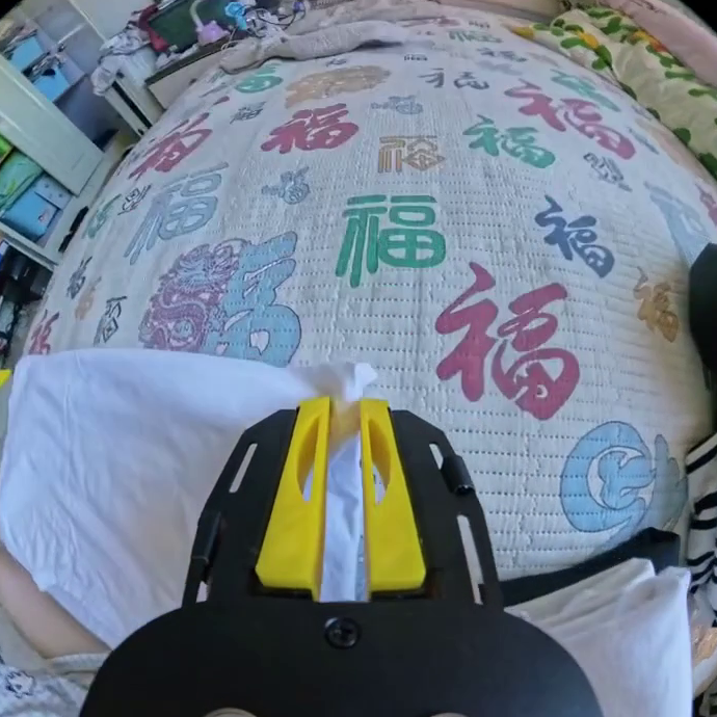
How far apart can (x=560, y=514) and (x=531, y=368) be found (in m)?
0.105

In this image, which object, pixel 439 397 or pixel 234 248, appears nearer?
pixel 439 397

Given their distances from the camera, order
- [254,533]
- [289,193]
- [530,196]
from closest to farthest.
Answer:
[254,533] < [530,196] < [289,193]

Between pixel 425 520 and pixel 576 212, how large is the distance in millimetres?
311

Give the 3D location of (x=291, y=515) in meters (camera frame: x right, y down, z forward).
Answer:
(-0.017, 0.040, 0.065)

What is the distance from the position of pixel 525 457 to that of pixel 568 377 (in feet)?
0.223

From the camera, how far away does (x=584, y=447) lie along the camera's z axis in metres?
0.164

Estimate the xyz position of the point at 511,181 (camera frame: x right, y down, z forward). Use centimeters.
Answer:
(14.9, -17.8, 24.1)

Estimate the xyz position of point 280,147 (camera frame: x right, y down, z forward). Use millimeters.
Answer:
(-95, -274, 318)

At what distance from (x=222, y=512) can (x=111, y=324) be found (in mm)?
341

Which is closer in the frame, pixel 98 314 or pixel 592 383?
pixel 592 383

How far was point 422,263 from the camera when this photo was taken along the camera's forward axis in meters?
0.226

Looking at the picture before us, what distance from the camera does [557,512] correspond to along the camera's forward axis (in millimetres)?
155

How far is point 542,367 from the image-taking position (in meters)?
0.187

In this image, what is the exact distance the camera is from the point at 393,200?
25.3 cm

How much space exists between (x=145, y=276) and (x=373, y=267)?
0.862 feet

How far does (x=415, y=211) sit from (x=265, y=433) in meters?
0.234

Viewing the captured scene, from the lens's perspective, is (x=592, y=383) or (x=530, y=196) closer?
(x=592, y=383)

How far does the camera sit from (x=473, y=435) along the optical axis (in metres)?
0.182

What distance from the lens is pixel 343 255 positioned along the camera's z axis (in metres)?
0.242

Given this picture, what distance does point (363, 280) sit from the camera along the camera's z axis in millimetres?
231

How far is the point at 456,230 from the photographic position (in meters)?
0.232

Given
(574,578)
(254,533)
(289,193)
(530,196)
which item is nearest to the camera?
(254,533)
